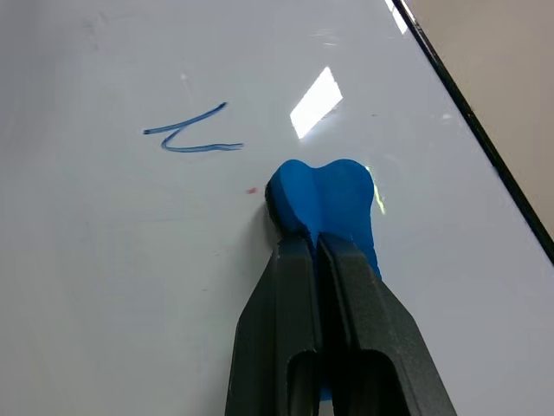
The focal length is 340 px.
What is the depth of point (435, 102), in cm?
14.9
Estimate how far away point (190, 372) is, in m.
0.105
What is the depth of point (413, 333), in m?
0.063
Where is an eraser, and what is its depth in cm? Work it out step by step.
Position in the image: (325, 204)
Edge pixels: (274, 221), (370, 217)
Apparent size = sqrt((370 - 274)**2 + (221 - 217)**2) = 96 px
Actual size ~ 3.2 cm
Distance = focal length * actual size / apparent size = 340 * 3.2 / 96 = 11.3 cm
